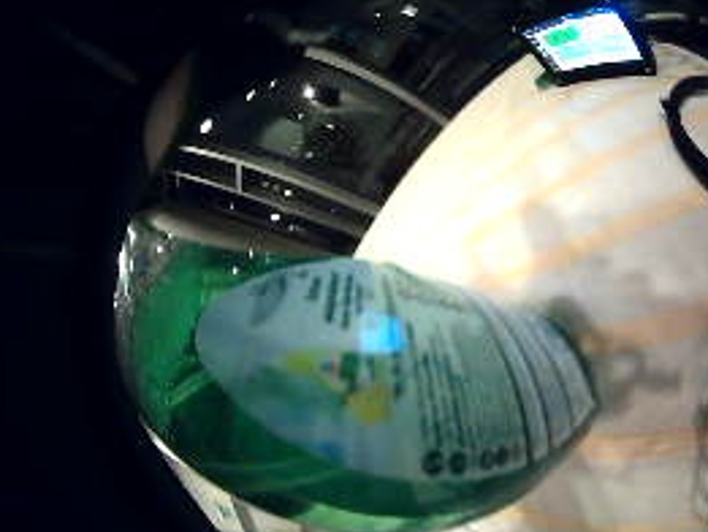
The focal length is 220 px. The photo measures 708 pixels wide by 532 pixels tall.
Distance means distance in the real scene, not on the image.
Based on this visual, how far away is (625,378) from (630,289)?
5.0 cm

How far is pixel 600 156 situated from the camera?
0.073 m

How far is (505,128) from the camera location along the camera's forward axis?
197 millimetres

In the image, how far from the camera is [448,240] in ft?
0.803

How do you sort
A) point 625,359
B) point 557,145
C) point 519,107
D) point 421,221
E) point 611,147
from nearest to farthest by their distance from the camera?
point 625,359 → point 611,147 → point 557,145 → point 519,107 → point 421,221

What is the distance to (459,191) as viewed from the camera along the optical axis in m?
0.257

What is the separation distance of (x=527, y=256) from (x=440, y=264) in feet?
0.395

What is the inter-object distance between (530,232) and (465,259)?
79mm

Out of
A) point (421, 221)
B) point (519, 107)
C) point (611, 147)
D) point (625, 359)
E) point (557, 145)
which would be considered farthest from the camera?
point (421, 221)

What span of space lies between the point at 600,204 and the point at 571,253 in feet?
0.136

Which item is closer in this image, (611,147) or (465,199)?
(611,147)

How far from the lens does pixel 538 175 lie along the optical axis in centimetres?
13.3

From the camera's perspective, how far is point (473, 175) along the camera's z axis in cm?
23.7

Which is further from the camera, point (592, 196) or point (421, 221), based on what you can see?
point (421, 221)

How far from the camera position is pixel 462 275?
0.199 meters

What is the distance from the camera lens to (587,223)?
0.082m

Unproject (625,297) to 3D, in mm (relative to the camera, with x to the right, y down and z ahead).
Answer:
(132, 15, 49)

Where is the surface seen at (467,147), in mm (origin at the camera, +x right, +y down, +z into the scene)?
(155, -185, 276)

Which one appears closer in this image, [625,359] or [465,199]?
[625,359]

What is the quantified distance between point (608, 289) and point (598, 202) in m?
0.062

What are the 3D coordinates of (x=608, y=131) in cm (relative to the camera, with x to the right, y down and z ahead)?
(17.0, -11.3, 6.4)

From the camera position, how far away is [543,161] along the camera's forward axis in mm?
129

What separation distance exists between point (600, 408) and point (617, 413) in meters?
0.011
